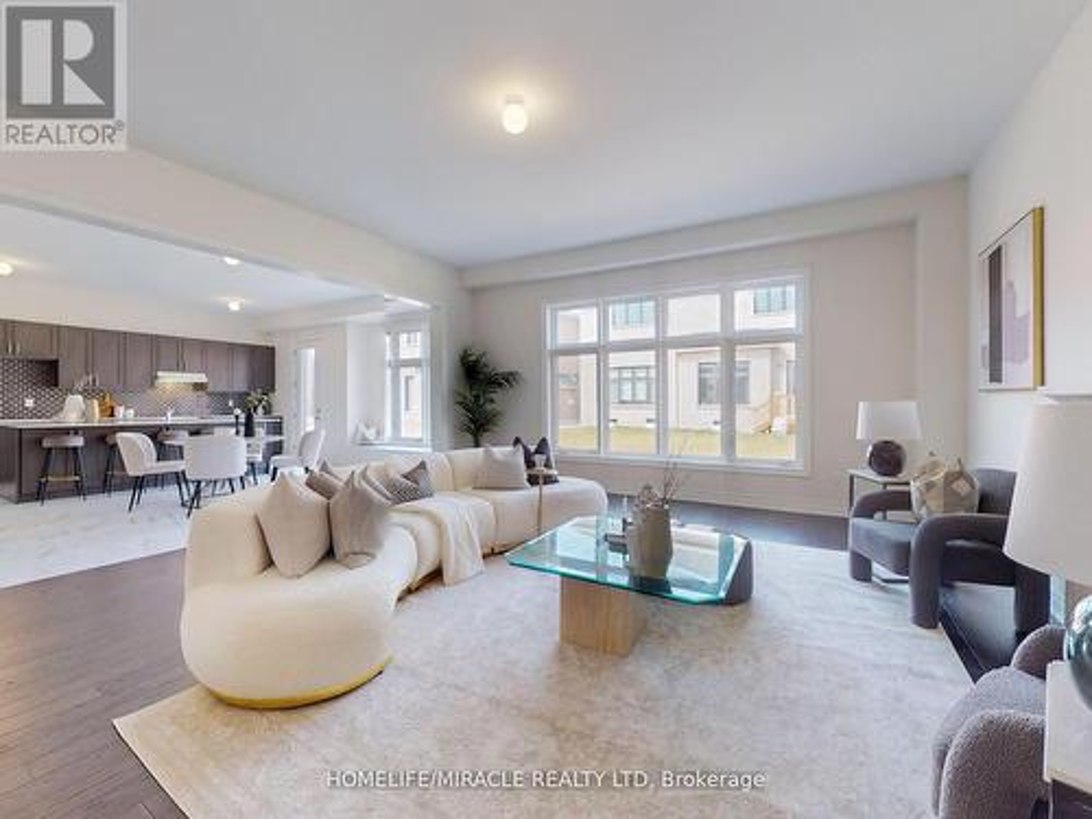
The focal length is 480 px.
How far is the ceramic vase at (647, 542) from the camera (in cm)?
234.6
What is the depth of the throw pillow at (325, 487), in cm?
251.4
